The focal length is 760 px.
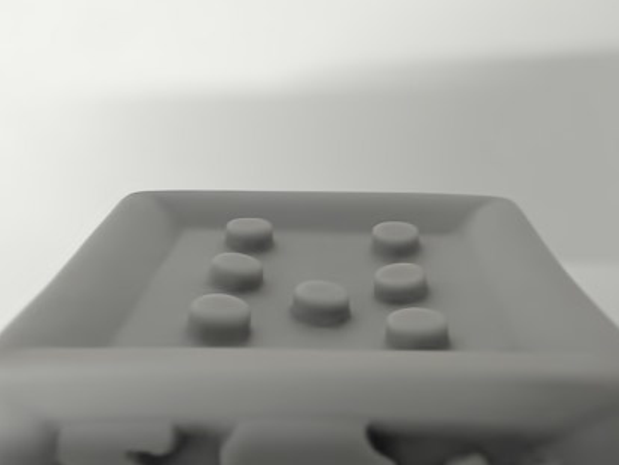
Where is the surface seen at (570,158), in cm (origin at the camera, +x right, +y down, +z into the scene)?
(7.2, -2.0, 21.0)

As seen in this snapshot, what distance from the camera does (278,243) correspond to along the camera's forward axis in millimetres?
104

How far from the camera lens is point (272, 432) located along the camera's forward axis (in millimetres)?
73

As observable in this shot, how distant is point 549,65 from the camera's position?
0.664 feet

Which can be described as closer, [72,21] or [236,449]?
[236,449]

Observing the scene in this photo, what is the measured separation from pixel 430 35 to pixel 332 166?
44 mm

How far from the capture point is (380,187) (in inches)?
8.40

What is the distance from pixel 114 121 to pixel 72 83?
0.015 meters

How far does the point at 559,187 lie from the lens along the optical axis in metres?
0.212

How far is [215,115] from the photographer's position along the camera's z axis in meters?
0.208

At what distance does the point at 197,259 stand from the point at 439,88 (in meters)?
0.125

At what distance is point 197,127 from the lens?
0.209m

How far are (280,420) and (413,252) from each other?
0.121 ft

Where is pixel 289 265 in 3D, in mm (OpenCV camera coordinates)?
(-3, 4, 97)

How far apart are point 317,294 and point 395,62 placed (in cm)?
13.1

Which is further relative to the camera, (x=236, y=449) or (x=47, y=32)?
(x=47, y=32)

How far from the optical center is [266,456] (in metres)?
0.074

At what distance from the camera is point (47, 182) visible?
0.706ft

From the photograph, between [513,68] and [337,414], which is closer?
[337,414]

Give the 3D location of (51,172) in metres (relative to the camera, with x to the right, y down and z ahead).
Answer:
(-0.072, -0.017, 0.214)

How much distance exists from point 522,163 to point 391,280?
0.436 feet
